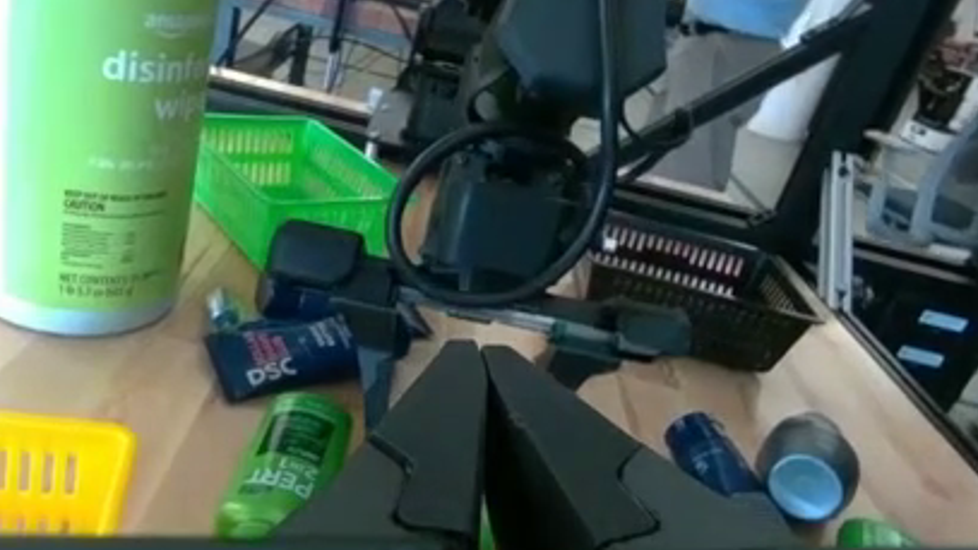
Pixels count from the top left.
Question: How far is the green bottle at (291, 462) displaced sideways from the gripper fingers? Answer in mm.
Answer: Left by 56 mm

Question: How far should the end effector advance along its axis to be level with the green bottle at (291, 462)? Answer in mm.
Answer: About 169 mm

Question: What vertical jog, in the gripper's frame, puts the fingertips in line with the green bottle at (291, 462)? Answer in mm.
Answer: Down by 129 mm

